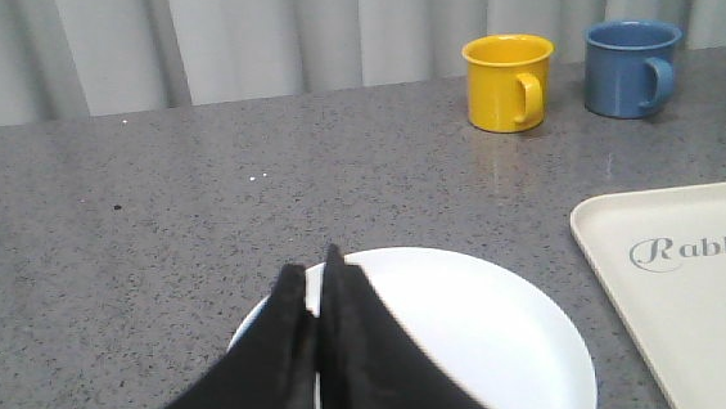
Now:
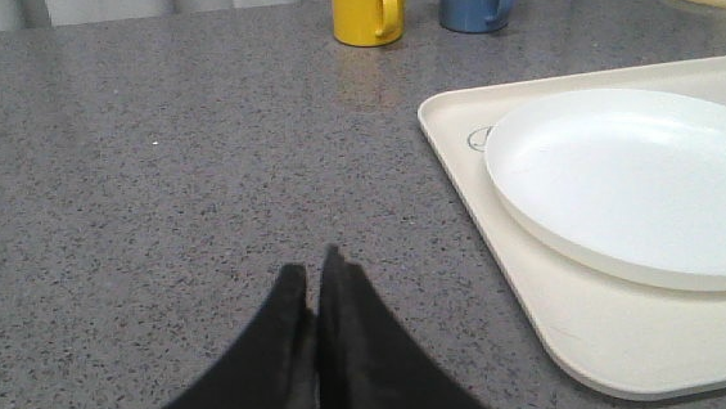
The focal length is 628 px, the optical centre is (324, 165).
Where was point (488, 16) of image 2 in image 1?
[643, 101]
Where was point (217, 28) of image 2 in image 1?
[348, 109]
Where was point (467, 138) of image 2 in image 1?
[628, 252]
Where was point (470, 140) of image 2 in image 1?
[633, 255]
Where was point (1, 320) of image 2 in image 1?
out of view
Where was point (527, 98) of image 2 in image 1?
[696, 203]
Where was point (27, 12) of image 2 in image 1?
[171, 91]
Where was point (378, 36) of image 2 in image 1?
[518, 123]
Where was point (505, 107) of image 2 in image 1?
[671, 214]
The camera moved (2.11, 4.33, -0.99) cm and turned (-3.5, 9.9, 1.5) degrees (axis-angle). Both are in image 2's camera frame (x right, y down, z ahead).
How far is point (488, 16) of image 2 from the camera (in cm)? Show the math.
In image 1: (643, 101)
Lens distortion: small
With the camera's turn undone = (643, 101) rotated by (3.5, -9.9, -1.5) degrees = (516, 61)
Disparity in y = 61 - 16 = 45 px
Pixels from centre = 61 - 165 = -104 px
Depth = (focal length × move down - pixels from centre × move ahead) / disparity = (628 × 4.33 - (-104) × (-0.99)) / 45 = (2719.24 - 102.96) / 45 = 2616.28 / 45 = 58.1 cm
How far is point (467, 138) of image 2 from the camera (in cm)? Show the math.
In image 1: (628, 252)
Lens distortion: small
With the camera's turn undone = (628, 252) rotated by (3.5, -9.9, -1.5) degrees = (503, 203)
Disparity in y = 203 - 138 = 65 px
Pixels from centre = 203 - 165 = 38 px
Depth = (focal length × move down - pixels from centre × move ahead) / disparity = (628 × 4.33 - 38 × (-0.99)) / 65 = (2719.24 - (-37.62)) / 65 = 2756.86 / 65 = 42.4 cm
